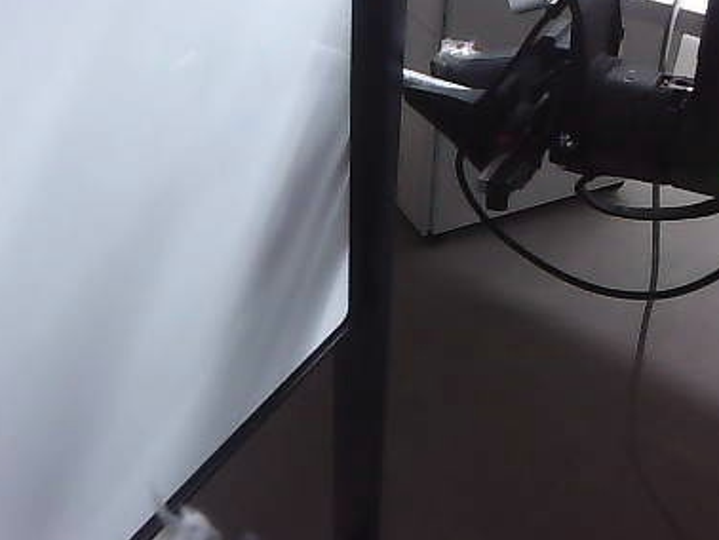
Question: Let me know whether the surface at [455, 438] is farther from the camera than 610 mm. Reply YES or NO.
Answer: YES

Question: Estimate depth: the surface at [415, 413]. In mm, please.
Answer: I'd say 1436 mm.

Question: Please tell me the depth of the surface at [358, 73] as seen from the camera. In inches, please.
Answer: About 19.9 in from the camera.

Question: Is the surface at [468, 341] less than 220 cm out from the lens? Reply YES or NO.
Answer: YES

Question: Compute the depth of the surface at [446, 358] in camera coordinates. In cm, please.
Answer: About 152.9 cm.

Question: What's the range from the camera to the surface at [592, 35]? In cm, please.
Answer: About 44.3 cm.

